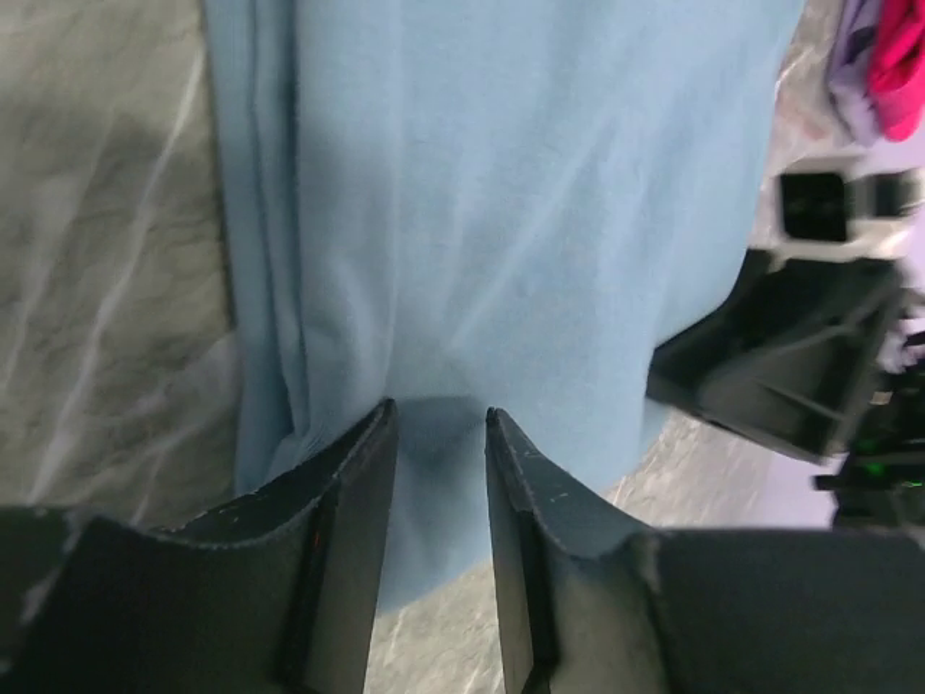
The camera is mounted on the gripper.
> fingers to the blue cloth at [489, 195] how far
0.069 metres
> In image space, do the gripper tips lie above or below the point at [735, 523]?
above
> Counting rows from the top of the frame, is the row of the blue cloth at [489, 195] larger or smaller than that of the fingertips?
smaller
